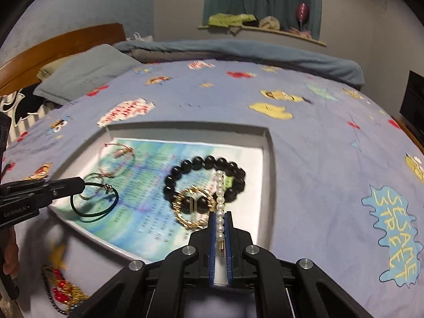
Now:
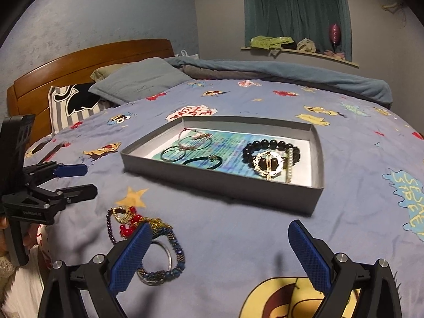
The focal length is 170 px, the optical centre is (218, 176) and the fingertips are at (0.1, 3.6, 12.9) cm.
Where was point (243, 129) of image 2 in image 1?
[174, 136]
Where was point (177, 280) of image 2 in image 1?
out of view
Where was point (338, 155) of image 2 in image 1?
[302, 172]
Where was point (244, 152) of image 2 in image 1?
[166, 184]
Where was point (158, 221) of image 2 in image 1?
[79, 291]
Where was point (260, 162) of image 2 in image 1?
[183, 203]
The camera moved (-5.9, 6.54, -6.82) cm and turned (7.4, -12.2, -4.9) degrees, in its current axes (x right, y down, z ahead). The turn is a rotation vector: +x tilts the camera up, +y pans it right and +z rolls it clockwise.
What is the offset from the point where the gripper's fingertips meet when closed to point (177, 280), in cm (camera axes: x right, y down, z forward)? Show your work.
Same point in image 1: out of view, so can't triangulate
Depth ≈ 12.7 cm
Right of the camera ≈ -3.6 cm
Down from the camera ≈ 9.1 cm
Offset = (right, down, depth) − fingertips = (-3.6, 9.1, 12.7) − (0.1, 3.6, 12.9) = (-3.7, 5.5, -0.2) cm
Would closing now pinch that exact spot? no
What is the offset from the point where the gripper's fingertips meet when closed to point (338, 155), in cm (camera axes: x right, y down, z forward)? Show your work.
Same point in image 1: (302, 172)
Lens distortion: too large to triangulate
Depth ≈ 23.8 cm
Right of the camera ≈ 20.6 cm
Down from the camera ≈ -3.7 cm
Offset = (right, down, depth) − fingertips = (20.6, -3.7, 23.8) − (0.1, 3.6, 12.9) = (20.5, -7.3, 10.9) cm
Would closing now pinch that exact spot? no
